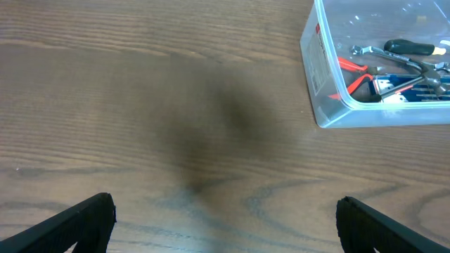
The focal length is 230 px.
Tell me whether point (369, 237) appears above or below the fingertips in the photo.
Below
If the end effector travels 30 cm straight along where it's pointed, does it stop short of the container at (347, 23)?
Yes
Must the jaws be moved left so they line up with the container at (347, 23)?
No
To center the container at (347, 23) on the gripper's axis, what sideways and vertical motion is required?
21.4 cm to the right and 6.0 cm up
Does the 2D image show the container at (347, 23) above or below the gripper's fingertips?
Above
